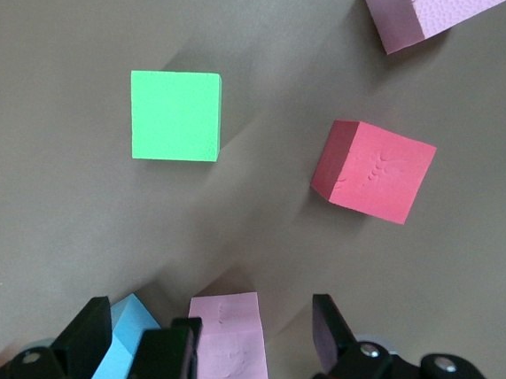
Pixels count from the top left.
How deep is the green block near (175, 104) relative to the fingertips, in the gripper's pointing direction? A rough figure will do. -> Close to 8 cm.
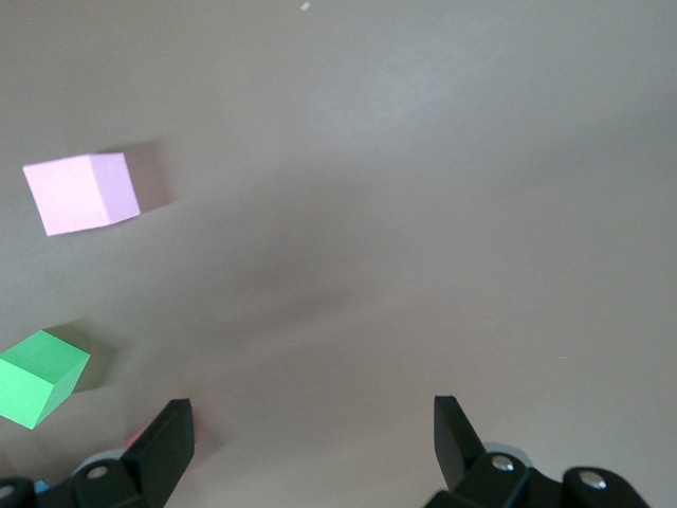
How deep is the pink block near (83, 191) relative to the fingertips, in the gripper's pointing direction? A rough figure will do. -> Close to 20 cm.
